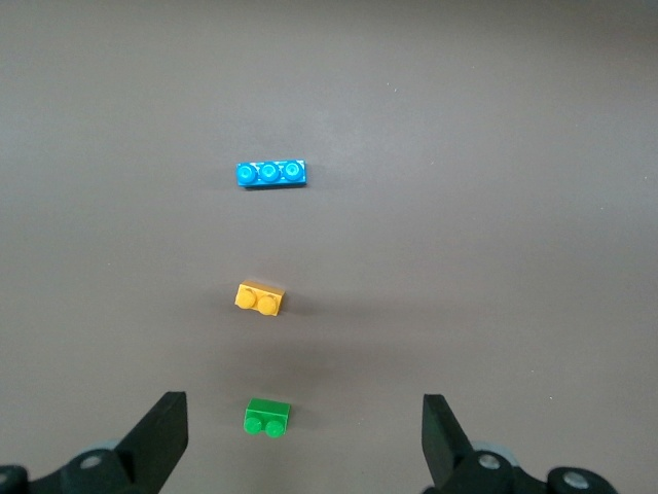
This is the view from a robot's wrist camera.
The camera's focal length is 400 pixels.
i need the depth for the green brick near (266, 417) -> Approx. 58 cm.
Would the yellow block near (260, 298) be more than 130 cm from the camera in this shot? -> Nope.
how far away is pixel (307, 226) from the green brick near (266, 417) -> Approx. 29 cm.
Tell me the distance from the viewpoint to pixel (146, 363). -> Approx. 62 cm.
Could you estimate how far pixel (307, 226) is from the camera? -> Approx. 60 cm.
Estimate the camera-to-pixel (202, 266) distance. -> Approx. 60 cm.
